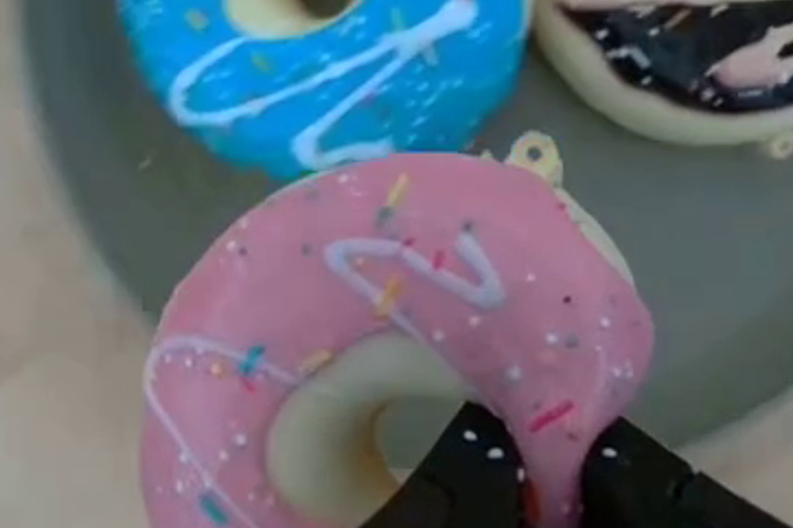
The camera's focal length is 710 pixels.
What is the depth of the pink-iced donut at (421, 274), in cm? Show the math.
True size ≈ 6.1 cm
Opposite edges: (161, 322), (603, 424)
Apparent size = √((603 − 161)² + (424 − 322)²) = 454 px
Distance = focal length × true size / apparent size = 710 × 6.1 / 454 = 9.5 cm
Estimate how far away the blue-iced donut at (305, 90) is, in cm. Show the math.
True size ≈ 7.7 cm
Opposite edges: (130, 33), (524, 33)
Apparent size = 524 − 130 = 394 px
Distance = focal length × true size / apparent size = 710 × 7.7 / 394 = 13.9 cm
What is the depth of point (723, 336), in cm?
16.6
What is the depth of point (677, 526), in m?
0.063
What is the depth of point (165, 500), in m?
0.097
